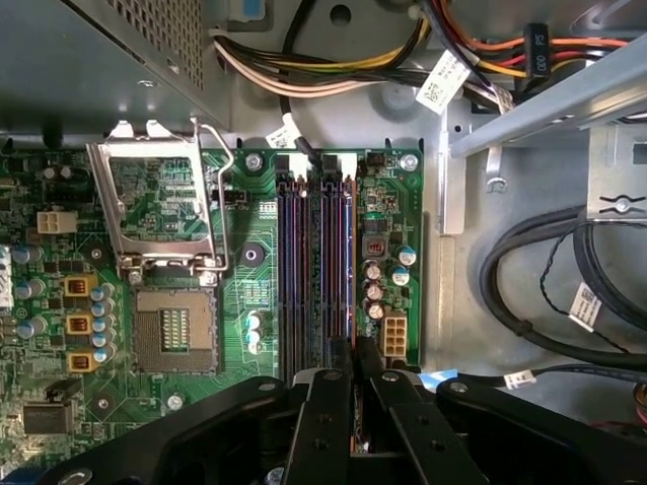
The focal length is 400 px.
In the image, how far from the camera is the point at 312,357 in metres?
0.185

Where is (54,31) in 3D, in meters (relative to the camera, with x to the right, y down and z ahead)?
(-0.057, -0.045, 0.085)

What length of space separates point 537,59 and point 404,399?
0.457ft

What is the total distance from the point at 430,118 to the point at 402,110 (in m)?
0.014

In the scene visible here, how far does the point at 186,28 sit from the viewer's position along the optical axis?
0.447 feet

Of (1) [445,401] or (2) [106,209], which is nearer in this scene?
(1) [445,401]

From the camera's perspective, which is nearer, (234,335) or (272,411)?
(272,411)

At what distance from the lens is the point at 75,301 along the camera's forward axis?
188mm

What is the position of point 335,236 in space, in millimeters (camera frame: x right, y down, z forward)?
(5, -2, 178)

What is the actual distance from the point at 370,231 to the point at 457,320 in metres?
0.068

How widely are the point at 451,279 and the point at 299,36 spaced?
0.459 ft

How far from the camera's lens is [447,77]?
15.6cm

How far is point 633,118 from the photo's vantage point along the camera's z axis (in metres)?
0.142

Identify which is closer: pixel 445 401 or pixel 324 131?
pixel 445 401

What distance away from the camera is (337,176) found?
6.83 inches

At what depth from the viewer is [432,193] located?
0.194 meters

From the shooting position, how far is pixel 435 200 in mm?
194

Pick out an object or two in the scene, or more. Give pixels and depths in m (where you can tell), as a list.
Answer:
- capacitors [376,278]: 0.180 m
- ram [357,390]
